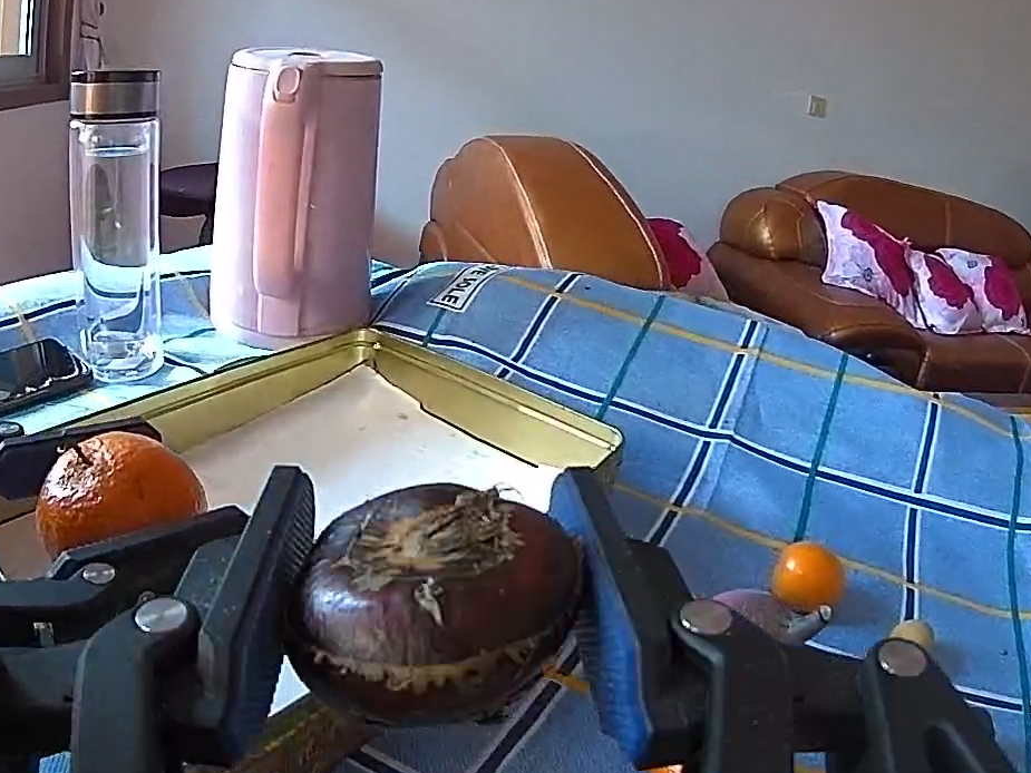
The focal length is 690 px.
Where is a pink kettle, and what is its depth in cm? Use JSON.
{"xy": [304, 111], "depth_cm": 42.7}
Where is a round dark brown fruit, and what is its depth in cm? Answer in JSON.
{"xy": [434, 599], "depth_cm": 7.8}
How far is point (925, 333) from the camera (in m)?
1.957
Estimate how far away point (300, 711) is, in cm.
17.3
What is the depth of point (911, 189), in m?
2.446
